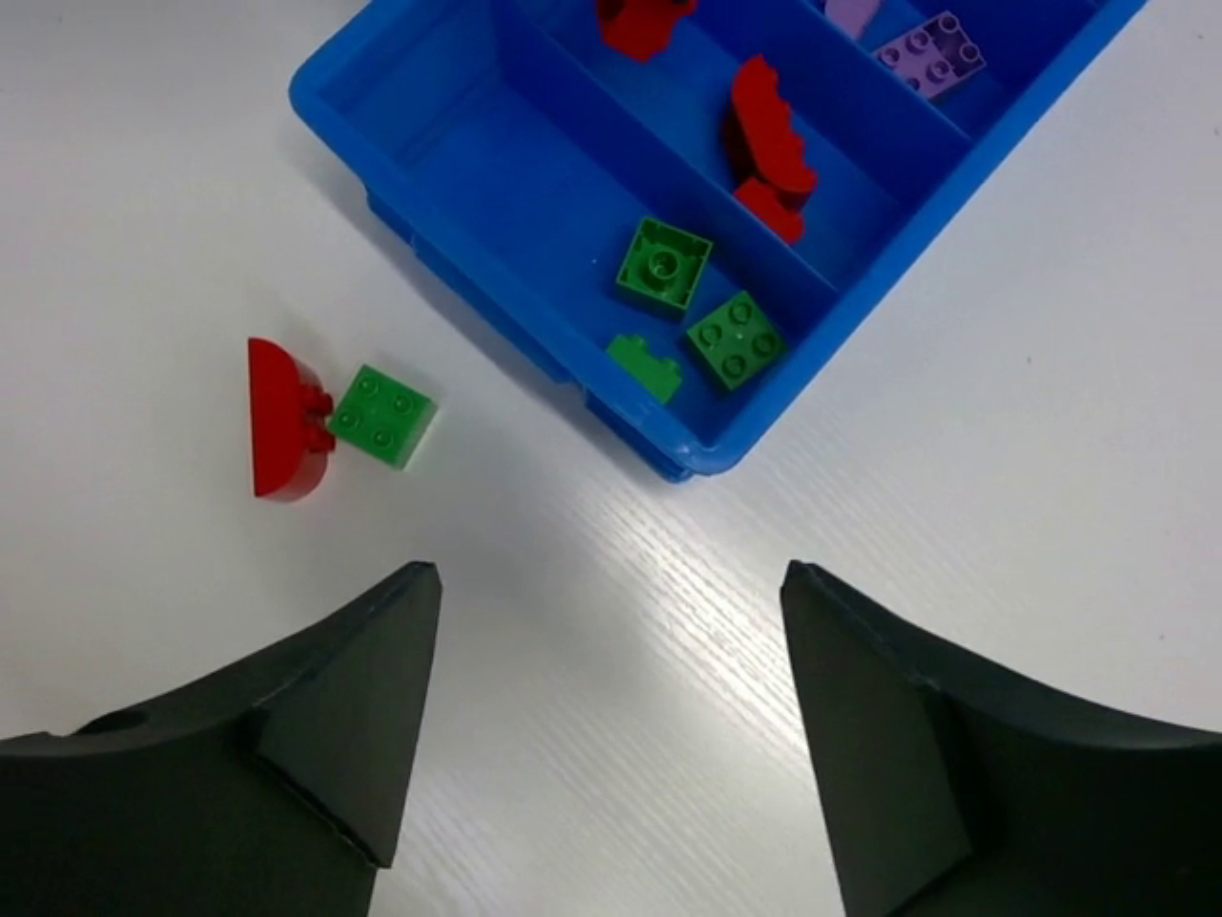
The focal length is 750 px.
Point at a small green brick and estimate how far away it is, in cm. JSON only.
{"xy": [379, 419], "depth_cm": 30.4}
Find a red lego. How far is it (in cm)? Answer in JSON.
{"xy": [291, 405], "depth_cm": 29.1}
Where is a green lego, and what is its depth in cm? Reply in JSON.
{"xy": [736, 342], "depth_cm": 31.1}
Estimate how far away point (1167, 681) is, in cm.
33.0
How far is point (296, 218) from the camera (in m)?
0.33
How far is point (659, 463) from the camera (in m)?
0.32
